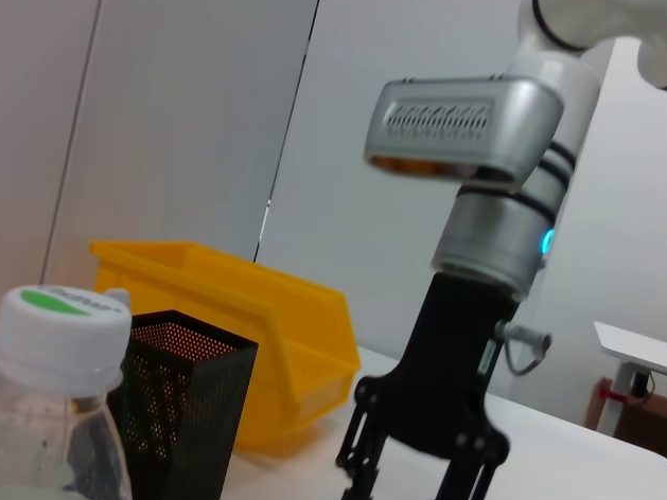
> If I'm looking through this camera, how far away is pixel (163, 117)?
around 0.67 m
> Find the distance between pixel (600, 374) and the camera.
around 2.62 m
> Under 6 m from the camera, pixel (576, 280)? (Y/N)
Y
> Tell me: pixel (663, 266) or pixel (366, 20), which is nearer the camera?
pixel (366, 20)
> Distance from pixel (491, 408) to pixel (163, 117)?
around 0.51 m
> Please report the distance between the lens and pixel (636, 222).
around 2.53 m
